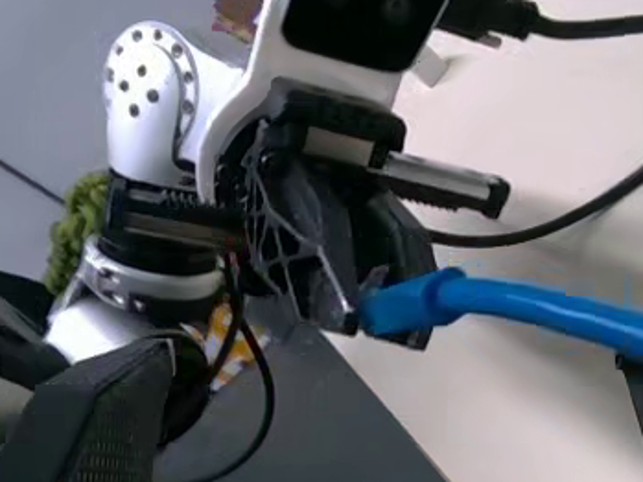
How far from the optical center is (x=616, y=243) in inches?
11.04

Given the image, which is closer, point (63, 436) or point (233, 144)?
point (63, 436)

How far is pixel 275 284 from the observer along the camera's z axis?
0.599 feet

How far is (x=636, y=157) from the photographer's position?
29.7 cm

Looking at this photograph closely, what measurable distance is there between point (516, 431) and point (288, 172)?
5.65 inches

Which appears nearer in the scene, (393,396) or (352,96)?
(352,96)

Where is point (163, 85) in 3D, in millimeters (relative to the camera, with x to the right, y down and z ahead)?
(-60, -59, 280)

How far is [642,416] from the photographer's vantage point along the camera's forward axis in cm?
9.0

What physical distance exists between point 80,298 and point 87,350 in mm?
26

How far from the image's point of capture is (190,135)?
280 millimetres

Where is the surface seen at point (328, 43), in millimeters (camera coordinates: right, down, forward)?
(2, -52, 196)

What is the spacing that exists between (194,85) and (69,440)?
0.225m

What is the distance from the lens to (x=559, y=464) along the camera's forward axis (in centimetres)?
24.5

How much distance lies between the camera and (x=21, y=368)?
309 mm

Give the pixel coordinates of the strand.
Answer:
(625, 333)

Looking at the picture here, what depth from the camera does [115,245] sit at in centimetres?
31.0

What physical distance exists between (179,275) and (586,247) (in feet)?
0.563

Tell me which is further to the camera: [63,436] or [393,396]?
[393,396]
